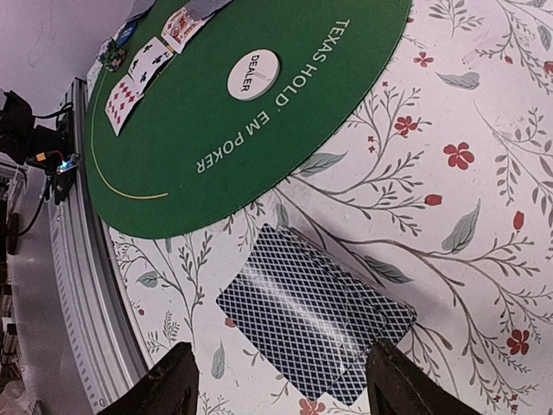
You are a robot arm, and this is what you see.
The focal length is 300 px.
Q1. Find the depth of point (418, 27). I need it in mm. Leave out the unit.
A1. 160

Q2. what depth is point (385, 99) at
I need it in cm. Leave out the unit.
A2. 16.4

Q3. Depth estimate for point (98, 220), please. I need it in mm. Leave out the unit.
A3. 305

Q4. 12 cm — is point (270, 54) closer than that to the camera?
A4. no

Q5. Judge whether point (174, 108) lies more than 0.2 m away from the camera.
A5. yes

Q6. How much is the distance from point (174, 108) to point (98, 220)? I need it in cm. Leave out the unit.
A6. 16.4

